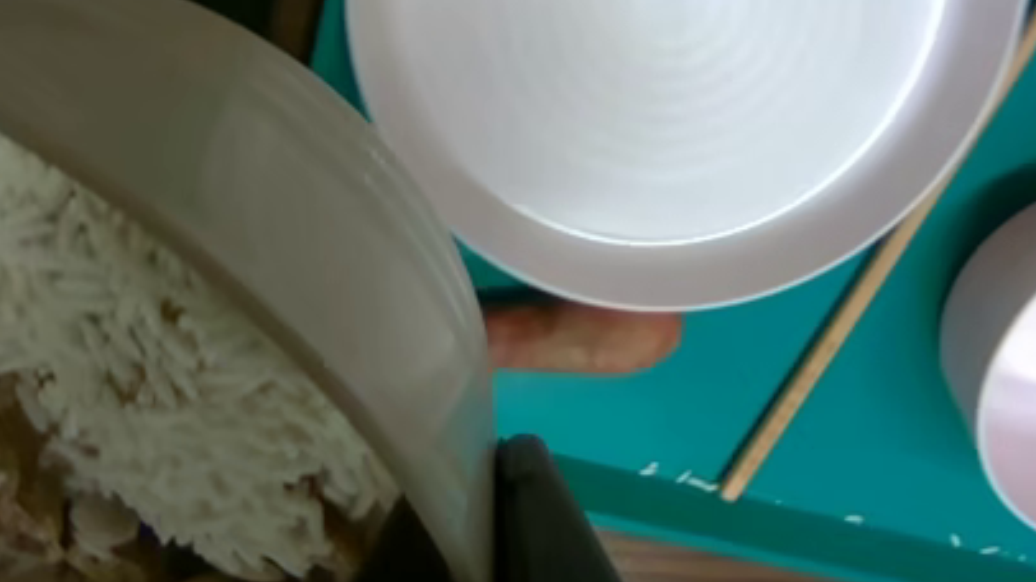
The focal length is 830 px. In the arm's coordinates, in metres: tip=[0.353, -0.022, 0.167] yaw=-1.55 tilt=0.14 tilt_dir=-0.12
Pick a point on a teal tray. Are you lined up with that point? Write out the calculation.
Teal tray: at (871, 509)
Spot straight below the gripper: (478, 122)
Offset right in the picture ~ 0.149 m
Offset up in the picture ~ -0.152 m
Picture right, in the arm's axes = (cos(yaw), sin(yaw)) = (cos(-1.55), sin(-1.55)) = (0.021, -1.000)
Picture up, in the arm's axes = (-sin(yaw), cos(yaw)) = (1.000, 0.021)
Move = offset right * picture right + offset up * picture up = 0.149 * (0.021, -1.000) + (-0.152) * (1.000, 0.021) = (-0.149, -0.152) m
Target = tip + move = (0.353, -0.022) + (-0.149, -0.152) = (0.204, -0.174) m
Distance to move = sqrt((-0.149)**2 + (-0.152)**2) = 0.213 m
Lined up (within 0.02 m)? 0.213 >= 0.02, so no
